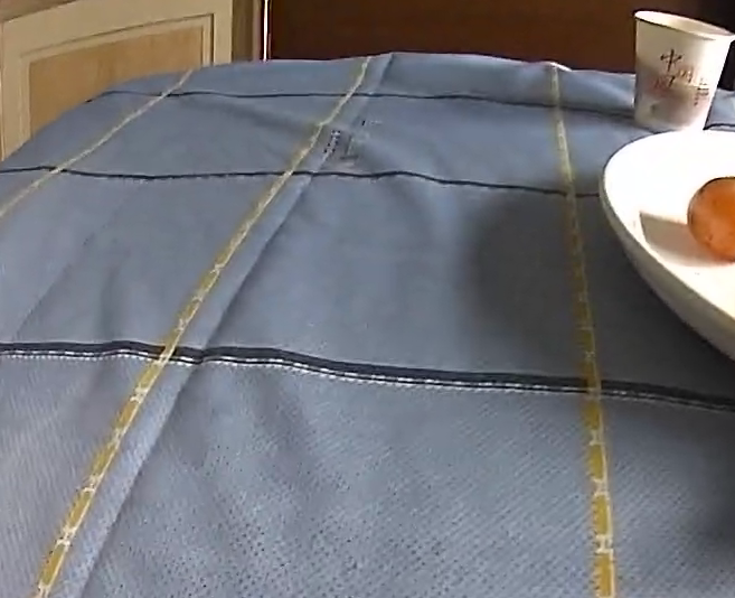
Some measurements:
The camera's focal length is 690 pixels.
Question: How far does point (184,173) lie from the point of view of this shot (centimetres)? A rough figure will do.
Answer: I'd say 40 centimetres.

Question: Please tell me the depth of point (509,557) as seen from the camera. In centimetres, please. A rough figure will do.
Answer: Point (509,557) sits about 17 centimetres away.

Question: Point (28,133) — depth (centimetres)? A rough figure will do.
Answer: 129 centimetres.

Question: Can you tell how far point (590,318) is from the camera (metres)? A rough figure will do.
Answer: Approximately 0.26 metres.

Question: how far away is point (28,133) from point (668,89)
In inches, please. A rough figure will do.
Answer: ~50 inches

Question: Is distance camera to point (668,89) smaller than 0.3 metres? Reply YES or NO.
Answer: NO

